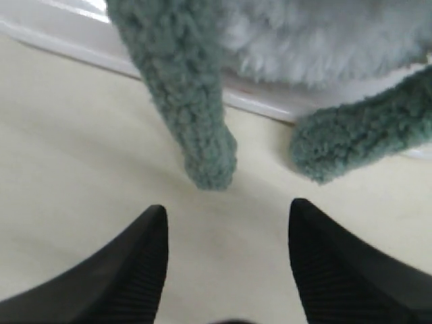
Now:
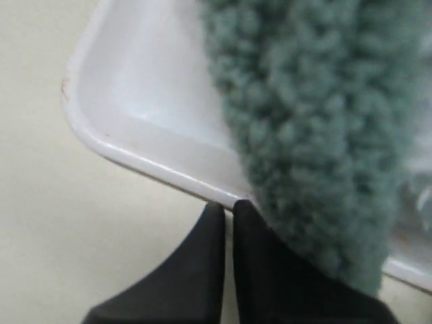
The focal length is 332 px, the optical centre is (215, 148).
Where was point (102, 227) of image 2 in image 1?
[29, 58]
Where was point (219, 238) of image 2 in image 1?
on the gripper
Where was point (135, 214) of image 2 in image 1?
[56, 48]
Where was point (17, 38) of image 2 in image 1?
out of view
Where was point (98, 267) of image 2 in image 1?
[31, 91]
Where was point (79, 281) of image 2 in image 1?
[16, 102]
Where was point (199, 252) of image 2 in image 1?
on the gripper
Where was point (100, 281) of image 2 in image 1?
[35, 101]
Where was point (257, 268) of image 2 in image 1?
on the gripper
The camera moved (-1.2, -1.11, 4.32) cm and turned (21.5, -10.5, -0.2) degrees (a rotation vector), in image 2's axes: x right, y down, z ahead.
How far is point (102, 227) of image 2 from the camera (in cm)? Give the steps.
In image 1: (29, 58)
Lens distortion: small
With the camera's turn undone = (29, 58) rotated by (-21.5, 10.5, 0.2) degrees = (107, 187)
Parallax in y = 187 - 227 = -40 px
Pixels from centre = 187 - 148 = 39 px
Depth = (focal length × move down - pixels from centre × move ahead) / parallax = (332 × (-1.11) - 39 × 4.32) / (-40) = (-368.52 - 168.48) / (-40) = -537 / (-40) = 13.4 cm
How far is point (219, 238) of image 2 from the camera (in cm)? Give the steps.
In image 1: it moves with the camera, so can't triangulate
Depth by eye ≈ 9.2 cm
